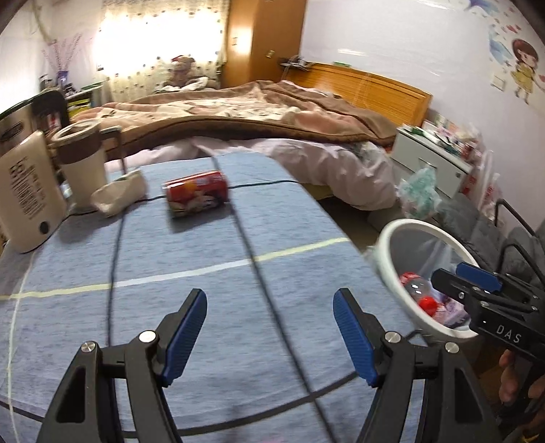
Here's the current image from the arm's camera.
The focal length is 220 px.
In this photo, of the spot at 155,91 and the red-capped bottle at 419,292, the one closer to the camera is the red-capped bottle at 419,292.
A string stretched from the red-capped bottle at 419,292 to the crumpled white cloth at 118,198 would measure 45.4 centimetres.
The offset in depth of the spot at 396,92 relative to the red drink can at 197,193 is 83.5 centimetres.
Of the spot at 312,165 and the crumpled white cloth at 118,198, the one in front from the camera's view is the crumpled white cloth at 118,198.
The spot at 155,91 lies at a distance from the red drink can at 197,193 of about 241.4 centimetres.
